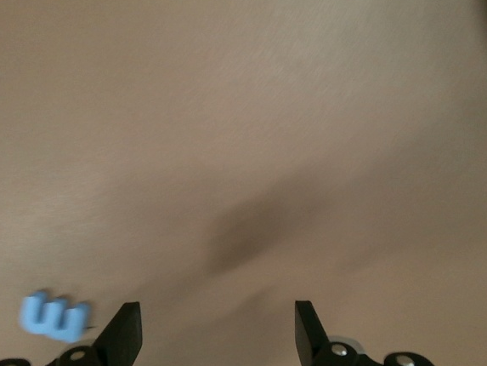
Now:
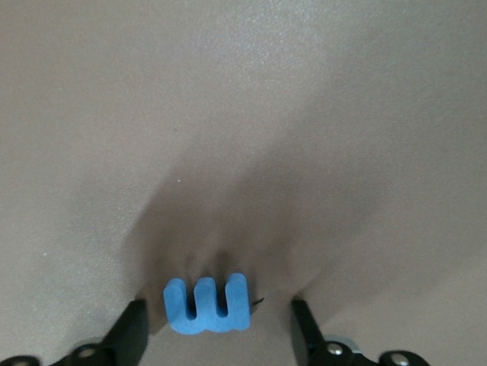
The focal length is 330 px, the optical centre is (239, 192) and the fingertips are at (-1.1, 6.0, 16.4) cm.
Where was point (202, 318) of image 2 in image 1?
[42, 326]
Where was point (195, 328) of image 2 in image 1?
[36, 330]
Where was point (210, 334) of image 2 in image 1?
[46, 337]
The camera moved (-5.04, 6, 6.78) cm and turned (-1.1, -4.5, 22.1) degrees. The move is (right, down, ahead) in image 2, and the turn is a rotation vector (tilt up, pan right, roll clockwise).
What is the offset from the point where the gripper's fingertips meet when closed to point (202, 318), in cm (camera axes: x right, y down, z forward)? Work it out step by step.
In image 1: (42, 326)
Lens distortion: small
Corrected for the turn = (42, 326) rotated by (1.1, 4.5, -22.1) degrees = (136, 371)
Disparity in x = 136 − 202 = -66 px
Pixels from centre = 136 − 239 = -103 px
Depth = (focal length × move right − pixels from centre × move ahead) ÷ disparity = (330 × (-5.04) − (-103) × 6.78) ÷ (-66) = (-1663.2 − (-698.34)) ÷ (-66) = -964.86 ÷ (-66) = 14.6 cm
Right of the camera = (x − centre x) × depth ÷ focal length = (202 − 239) × 14.6 ÷ 330 = -1.6 cm
Down from the camera = (y − centre y) × depth ÷ focal length = (318 − 192) × 14.6 ÷ 330 = 5.6 cm
From the fingertips = (right, down, depth) − fingertips = (-1.6, 5.6, 14.6) − (-1.1, 6.0, 16.4) = (-0.5, -0.4, -1.8) cm
Between the fingers? yes
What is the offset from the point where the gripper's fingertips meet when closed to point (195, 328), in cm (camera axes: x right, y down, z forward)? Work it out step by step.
In image 1: (36, 330)
Lens distortion: small
Corrected for the turn = (36, 330) rotated by (1.1, 4.5, -22.1) degrees = (133, 376)
Disparity in x = 133 − 195 = -62 px
Pixels from centre = 133 − 239 = -106 px
Depth = (focal length × move right − pixels from centre × move ahead) ÷ disparity = (330 × (-5.04) − (-106) × 6.78) ÷ (-62) = (-1663.2 − (-718.68)) ÷ (-62) = -944.52 ÷ (-62) = 15.2 cm
Right of the camera = (x − centre x) × depth ÷ focal length = (195 − 239) × 15.2 ÷ 330 = -2.0 cm
Down from the camera = (y − centre y) × depth ÷ focal length = (328 − 192) × 15.2 ÷ 330 = 6.3 cm
From the fingertips = (right, down, depth) − fingertips = (-2.0, 6.3, 15.2) − (-1.1, 6.0, 16.4) = (-0.9, 0.3, -1.2) cm
Between the fingers? yes
